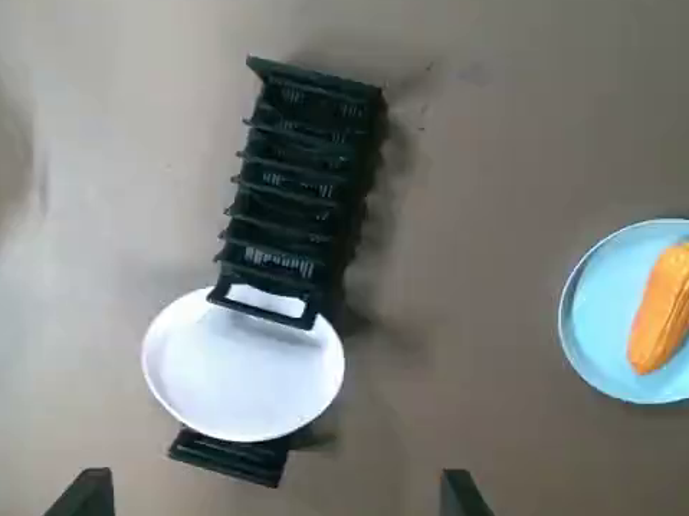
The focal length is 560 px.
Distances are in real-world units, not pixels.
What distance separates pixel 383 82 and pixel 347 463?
1.346 feet

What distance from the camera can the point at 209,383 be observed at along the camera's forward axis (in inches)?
19.45

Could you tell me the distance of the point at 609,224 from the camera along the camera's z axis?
55.6 cm

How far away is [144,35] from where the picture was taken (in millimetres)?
553

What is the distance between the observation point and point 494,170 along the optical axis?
1.817 ft

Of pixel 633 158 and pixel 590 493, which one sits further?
pixel 590 493

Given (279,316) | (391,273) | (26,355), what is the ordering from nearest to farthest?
(279,316) < (391,273) < (26,355)

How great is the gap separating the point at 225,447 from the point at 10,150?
15.54 inches

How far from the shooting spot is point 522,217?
1.838 ft

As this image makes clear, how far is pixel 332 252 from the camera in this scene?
54.3 centimetres

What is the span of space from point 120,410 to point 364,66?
0.468 m

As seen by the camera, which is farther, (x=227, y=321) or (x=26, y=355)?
(x=26, y=355)

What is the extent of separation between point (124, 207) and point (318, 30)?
10.68 inches

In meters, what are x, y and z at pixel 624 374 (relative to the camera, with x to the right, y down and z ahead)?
(0.284, 0.119, 0.577)

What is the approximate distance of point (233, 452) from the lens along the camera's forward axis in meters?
0.560

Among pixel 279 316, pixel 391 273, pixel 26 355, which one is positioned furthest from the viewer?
pixel 26 355

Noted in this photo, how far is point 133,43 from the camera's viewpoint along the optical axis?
0.555 m

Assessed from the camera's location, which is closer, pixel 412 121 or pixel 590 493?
pixel 412 121

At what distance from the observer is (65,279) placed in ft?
1.990

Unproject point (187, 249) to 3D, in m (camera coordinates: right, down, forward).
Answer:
(-0.169, -0.009, 0.590)

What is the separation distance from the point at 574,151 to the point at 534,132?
4.2cm

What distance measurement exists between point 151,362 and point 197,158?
21.7 centimetres

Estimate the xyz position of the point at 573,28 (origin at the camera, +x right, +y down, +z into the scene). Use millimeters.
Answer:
(208, -210, 526)
